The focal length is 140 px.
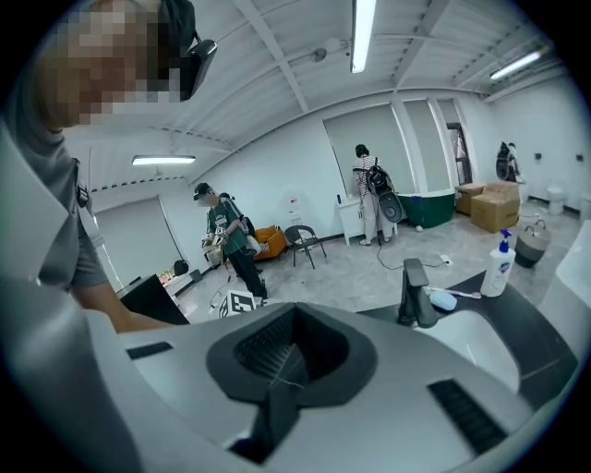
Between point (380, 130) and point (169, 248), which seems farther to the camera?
point (169, 248)

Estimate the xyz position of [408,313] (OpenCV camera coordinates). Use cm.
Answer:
(31.0, 21.6, 28.8)

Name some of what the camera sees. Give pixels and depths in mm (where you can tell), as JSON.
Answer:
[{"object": "black faucet", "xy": [414, 294], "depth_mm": 238}, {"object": "white pump bottle", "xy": [500, 264]}]

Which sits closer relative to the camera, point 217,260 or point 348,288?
point 348,288

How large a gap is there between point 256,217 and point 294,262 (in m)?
1.520

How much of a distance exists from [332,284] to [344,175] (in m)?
2.090

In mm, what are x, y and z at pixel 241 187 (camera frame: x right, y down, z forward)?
(-1267, -1109, 3127)

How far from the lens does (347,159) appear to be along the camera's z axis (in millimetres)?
2486

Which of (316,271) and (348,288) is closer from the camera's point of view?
(348,288)

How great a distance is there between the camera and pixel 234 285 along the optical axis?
2.457 m

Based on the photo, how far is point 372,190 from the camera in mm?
1850

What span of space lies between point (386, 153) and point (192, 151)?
13.075ft

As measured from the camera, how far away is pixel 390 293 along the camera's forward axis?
118.3cm

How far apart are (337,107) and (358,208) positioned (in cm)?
203.8

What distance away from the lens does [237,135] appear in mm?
2467

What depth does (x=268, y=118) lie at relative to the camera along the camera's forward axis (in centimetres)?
225.6

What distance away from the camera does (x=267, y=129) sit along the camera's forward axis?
7.885 feet

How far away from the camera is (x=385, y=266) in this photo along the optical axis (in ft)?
5.183
